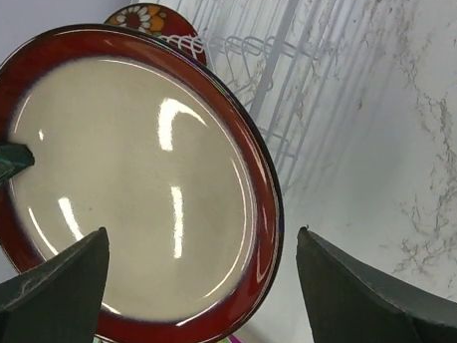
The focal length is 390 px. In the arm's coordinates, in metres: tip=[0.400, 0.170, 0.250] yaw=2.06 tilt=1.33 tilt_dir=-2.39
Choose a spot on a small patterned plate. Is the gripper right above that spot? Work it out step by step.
Small patterned plate: at (144, 18)
Spot straight below the gripper: (426, 281)
Error right in the picture ≈ -0.244 m
Error up in the picture ≈ 0.354 m
Picture right, in the arm's axes = (cos(yaw), sin(yaw)) = (cos(2.06), sin(2.06)) = (-0.470, 0.883)
Picture up, in the arm's axes = (-sin(yaw), cos(yaw)) = (-0.883, -0.470)
Move = error right × picture right + error up × picture up = -0.244 × (-0.470, 0.883) + 0.354 × (-0.883, -0.470) = (-0.198, -0.382) m
New position = tip + move = (0.400, 0.170) + (-0.198, -0.382) = (0.202, -0.212) m
Distance to move = √((-0.198)² + (-0.382)²) = 0.430 m
Lined up (within 0.02 m)? 0.430 ≥ 0.02, so no
